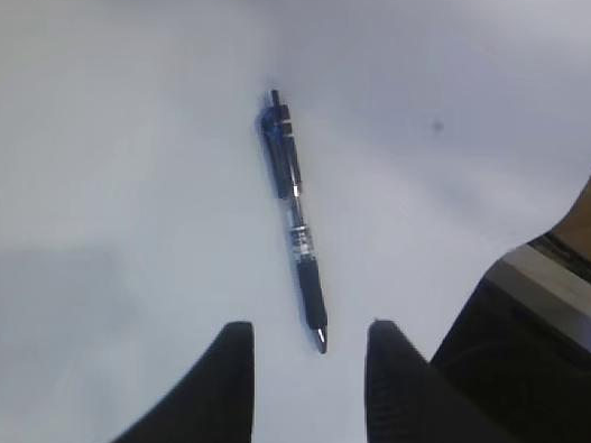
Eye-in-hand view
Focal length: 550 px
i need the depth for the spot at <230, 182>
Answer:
Somewhere near 29.8 centimeters.
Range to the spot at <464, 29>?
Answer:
That's 30.9 centimeters.
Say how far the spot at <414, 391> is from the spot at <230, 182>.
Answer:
Somewhere around 22.2 centimeters.
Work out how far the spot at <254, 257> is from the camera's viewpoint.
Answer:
It's 30.4 centimeters away.
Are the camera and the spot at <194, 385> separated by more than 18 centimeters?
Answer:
no
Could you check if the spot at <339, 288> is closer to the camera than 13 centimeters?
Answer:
no
